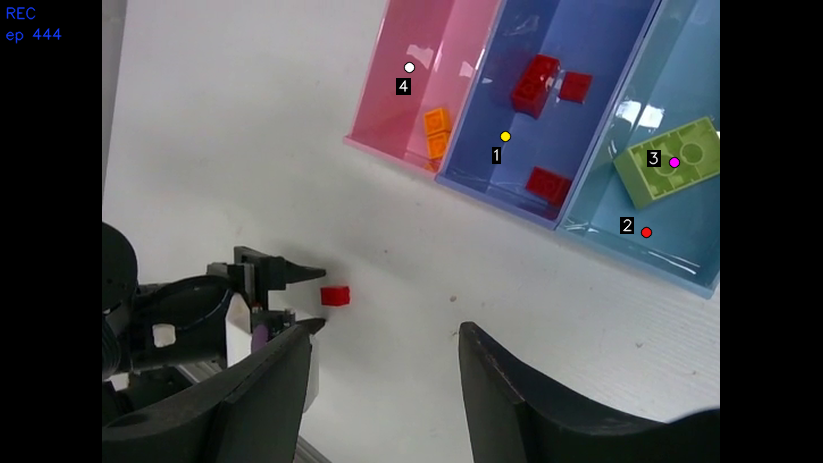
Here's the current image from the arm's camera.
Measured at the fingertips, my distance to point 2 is 0.200 meters.
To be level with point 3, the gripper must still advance 0.118 meters.
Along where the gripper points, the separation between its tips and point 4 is 0.228 meters.
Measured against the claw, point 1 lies right.
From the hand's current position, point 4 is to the right.
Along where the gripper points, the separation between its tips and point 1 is 0.187 meters.
